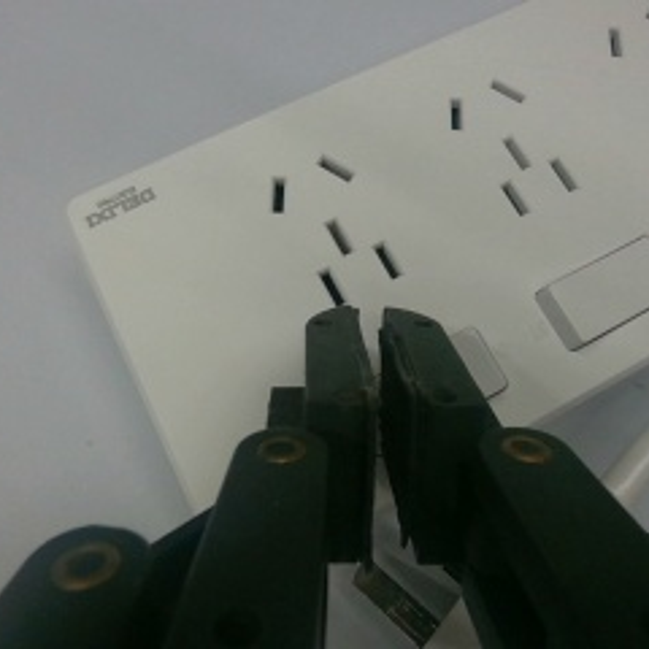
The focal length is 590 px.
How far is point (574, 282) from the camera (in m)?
0.12
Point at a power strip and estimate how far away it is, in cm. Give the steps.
Location: (420, 150)
Edges: (442, 38), (593, 391)
Size in pixels = √((593 - 442)² + (391 - 38)²) = 384 px
True size ≈ 8.5 cm
Distance from the camera = focal length × true size / size in pixels = 590 × 8.5 / 384 = 13.1 cm
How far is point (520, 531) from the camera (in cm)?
5.8
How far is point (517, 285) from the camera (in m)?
0.12
